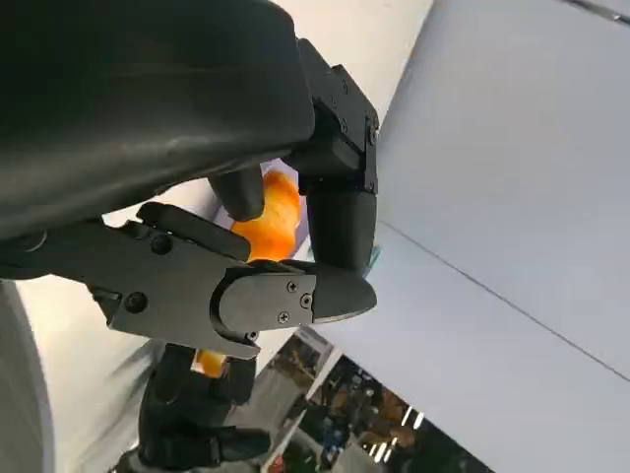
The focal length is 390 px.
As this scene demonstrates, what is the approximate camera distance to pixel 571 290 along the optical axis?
1.748ft

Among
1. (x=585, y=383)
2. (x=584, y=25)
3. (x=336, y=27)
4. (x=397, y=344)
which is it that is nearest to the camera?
(x=336, y=27)

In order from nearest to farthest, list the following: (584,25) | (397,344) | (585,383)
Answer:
1. (584,25)
2. (585,383)
3. (397,344)

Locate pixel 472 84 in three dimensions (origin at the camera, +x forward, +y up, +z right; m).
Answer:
(0.525, 0.211, 0.208)

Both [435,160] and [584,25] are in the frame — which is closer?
[584,25]

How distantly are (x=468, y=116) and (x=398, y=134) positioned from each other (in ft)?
0.363

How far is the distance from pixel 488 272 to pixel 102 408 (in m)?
0.527

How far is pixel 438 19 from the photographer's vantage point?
52.4cm

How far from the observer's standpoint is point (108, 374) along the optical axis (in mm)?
278

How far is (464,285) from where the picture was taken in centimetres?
62.5

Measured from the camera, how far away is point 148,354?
311 millimetres

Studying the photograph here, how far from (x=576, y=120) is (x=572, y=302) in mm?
247

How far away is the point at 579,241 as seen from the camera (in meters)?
0.508

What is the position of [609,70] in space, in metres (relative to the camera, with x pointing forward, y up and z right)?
(0.437, 0.192, 0.330)

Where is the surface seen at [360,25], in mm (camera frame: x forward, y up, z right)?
(379, 210, 40)

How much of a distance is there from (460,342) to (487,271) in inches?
5.72

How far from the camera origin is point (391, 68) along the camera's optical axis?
0.527 m

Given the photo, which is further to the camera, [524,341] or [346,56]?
[524,341]

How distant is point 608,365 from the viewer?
1.758 ft

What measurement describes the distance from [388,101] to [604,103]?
0.277 meters

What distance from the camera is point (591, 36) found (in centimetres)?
43.7

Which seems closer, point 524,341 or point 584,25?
point 584,25

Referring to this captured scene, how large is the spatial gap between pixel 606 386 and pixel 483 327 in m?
0.178
